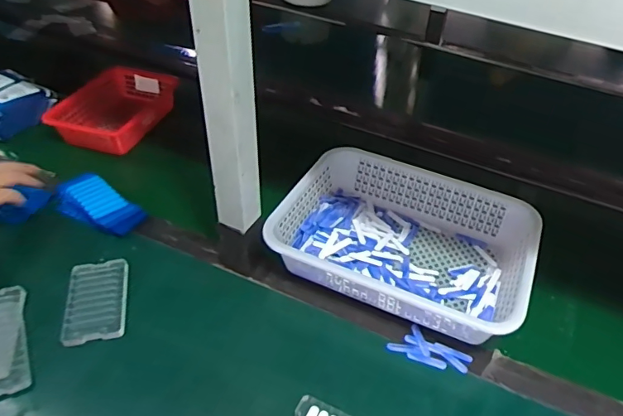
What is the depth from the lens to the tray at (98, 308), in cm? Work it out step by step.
Opposite edges: (81, 264), (81, 345)
Real size across the line of sight ≈ 10.2 cm
Apparent size = 345 - 264 = 81 px
Focal length ≈ 480 px
Depth = focal length · real size / apparent size = 480 · 10.2 / 81 = 60.4 cm
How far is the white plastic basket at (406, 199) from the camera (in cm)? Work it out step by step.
Opposite edges: (267, 217), (525, 316)
Real size across the line of sight ≈ 41.6 cm
Apparent size = √((525 - 267)² + (316 - 217)²) = 276 px
Depth = focal length · real size / apparent size = 480 · 41.6 / 276 = 72.3 cm
